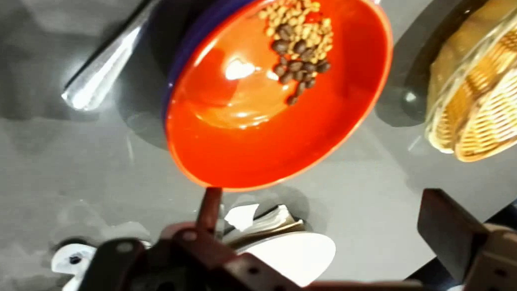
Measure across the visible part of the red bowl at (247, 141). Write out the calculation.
Actual size ~ 13.2 cm
Opposite edges: (176, 162), (381, 9)
Size in pixels = sqrt((381 - 176)**2 + (162 - 9)**2) = 256 px
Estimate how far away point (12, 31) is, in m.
0.175
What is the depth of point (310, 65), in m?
0.240
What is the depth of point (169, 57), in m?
0.215
